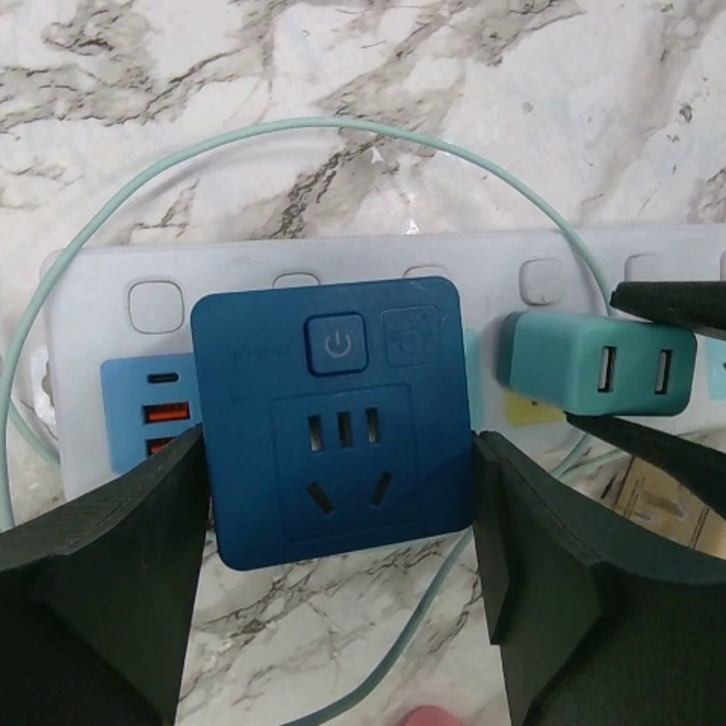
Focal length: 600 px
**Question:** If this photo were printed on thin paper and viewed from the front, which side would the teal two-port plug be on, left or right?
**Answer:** right

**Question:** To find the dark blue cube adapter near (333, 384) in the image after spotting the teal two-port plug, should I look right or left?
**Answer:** left

